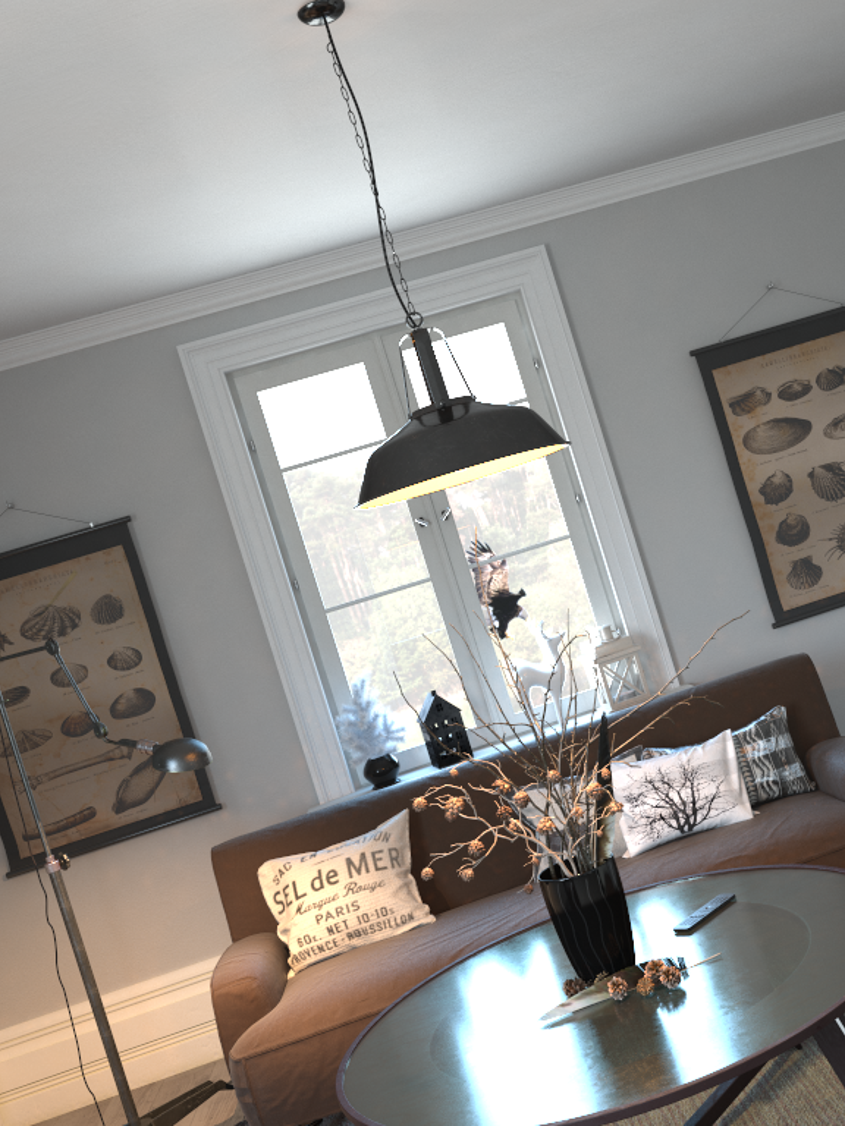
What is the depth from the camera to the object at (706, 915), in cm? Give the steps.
Opposite edges: (676, 935), (732, 893)
True span across the view ≈ 17.0 cm
Span in pixels = √((732 - 676)² + (935 - 893)²) = 70 px
Focal length ≈ 1300 px
Depth = focal length × true span / span in pixels = 1300 × 17.0 / 70 = 315.7 cm
